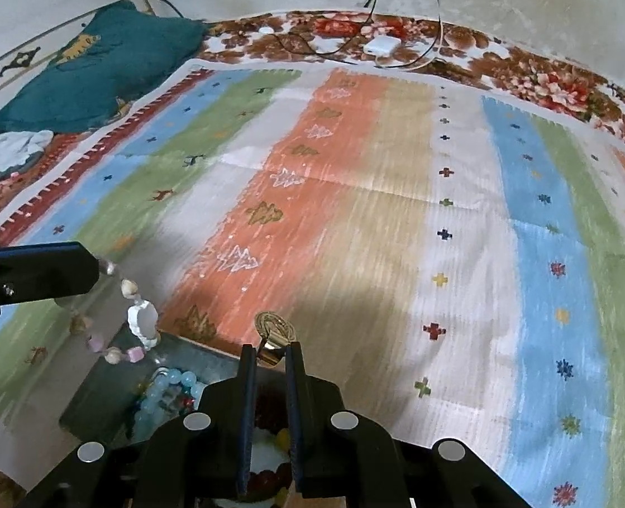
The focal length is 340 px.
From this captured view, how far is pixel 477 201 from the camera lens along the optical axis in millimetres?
375

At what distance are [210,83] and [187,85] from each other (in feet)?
0.201

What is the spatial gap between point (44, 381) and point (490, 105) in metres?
0.808

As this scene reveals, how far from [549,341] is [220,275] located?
1.031 feet

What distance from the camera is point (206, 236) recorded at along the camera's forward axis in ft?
1.133

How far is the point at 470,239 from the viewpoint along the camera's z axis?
0.334 metres

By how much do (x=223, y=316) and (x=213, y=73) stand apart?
678 millimetres

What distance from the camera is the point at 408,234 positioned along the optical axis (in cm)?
34.2

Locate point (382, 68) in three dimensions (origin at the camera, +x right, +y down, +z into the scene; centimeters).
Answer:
(16.7, -41.8, 68.5)

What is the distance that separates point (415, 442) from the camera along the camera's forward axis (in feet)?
0.654

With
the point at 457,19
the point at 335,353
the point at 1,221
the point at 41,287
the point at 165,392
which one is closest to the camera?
the point at 41,287

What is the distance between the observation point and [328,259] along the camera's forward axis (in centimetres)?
32.3

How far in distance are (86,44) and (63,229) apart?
709mm

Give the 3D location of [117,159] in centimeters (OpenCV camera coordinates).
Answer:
(-31.1, -15.9, 47.8)

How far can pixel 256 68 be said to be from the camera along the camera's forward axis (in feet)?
2.352

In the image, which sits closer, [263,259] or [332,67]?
[263,259]

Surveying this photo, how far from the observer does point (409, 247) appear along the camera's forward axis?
1.086 feet

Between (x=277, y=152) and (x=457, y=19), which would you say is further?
(x=457, y=19)

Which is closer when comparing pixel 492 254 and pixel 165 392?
pixel 165 392

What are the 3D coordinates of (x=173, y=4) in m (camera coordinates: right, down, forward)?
(-0.484, -0.954, 0.963)

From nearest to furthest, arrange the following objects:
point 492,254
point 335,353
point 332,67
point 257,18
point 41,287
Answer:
1. point 41,287
2. point 335,353
3. point 492,254
4. point 332,67
5. point 257,18

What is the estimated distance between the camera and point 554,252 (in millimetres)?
322

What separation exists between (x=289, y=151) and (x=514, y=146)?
36.6 centimetres
